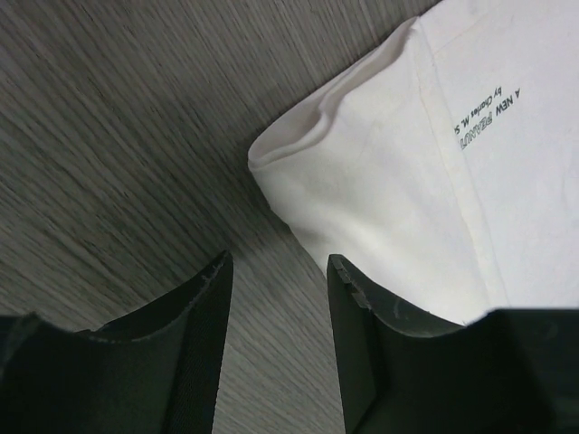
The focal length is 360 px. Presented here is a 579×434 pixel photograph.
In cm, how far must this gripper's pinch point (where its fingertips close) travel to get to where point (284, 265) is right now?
1.8

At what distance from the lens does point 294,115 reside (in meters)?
0.145

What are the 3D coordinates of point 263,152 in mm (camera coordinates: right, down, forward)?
(-10, -25, 134)

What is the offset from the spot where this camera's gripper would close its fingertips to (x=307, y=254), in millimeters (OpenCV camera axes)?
(11, -1, 23)

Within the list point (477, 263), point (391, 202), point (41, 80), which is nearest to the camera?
point (41, 80)

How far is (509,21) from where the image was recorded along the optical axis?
0.197 metres

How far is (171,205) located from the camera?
5.26 inches

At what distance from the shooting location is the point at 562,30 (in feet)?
0.733

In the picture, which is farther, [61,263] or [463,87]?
[463,87]

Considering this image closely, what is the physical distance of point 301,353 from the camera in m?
0.189

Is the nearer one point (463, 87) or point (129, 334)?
point (129, 334)

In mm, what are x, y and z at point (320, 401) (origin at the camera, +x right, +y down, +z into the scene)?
(18, 108, 209)

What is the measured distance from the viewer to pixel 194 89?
12.6cm

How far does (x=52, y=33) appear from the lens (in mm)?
103

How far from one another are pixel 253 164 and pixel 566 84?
244 millimetres

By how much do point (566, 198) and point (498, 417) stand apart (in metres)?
0.326

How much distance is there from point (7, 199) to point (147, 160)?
0.043 m

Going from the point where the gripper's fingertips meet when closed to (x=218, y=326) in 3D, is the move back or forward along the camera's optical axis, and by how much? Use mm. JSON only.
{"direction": "back", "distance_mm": 30}

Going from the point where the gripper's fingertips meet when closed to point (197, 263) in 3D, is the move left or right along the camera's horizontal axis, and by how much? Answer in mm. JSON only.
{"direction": "left", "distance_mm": 35}

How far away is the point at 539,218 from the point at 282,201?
0.240 meters

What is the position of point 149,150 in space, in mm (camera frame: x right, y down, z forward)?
(-49, -24, 124)

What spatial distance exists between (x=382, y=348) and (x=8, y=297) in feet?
0.391

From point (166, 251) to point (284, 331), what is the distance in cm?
7.5

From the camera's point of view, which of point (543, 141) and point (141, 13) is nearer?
point (141, 13)

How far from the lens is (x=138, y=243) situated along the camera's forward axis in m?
0.131

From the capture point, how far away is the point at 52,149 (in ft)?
0.361

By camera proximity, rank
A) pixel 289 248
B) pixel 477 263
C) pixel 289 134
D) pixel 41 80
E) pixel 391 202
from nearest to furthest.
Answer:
pixel 41 80
pixel 289 134
pixel 289 248
pixel 391 202
pixel 477 263
